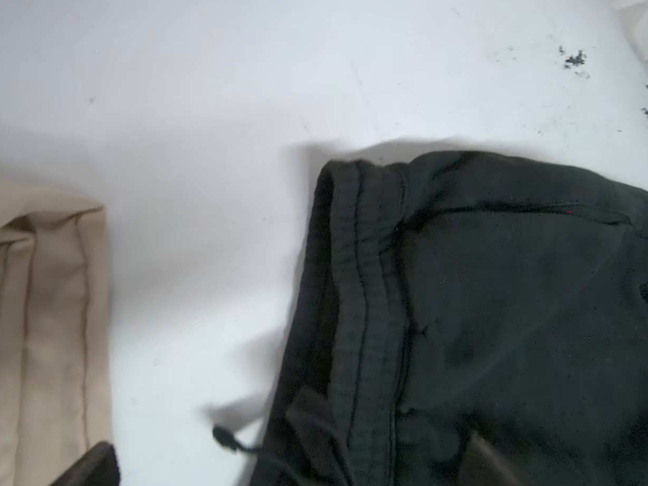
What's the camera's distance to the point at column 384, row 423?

19.4 centimetres

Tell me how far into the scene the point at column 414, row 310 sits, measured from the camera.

20.5 centimetres

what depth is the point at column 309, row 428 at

18.5 centimetres

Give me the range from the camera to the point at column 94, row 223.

18.5 centimetres

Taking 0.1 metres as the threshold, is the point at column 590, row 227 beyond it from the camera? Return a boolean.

true

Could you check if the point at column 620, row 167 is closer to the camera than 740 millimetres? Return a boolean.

true

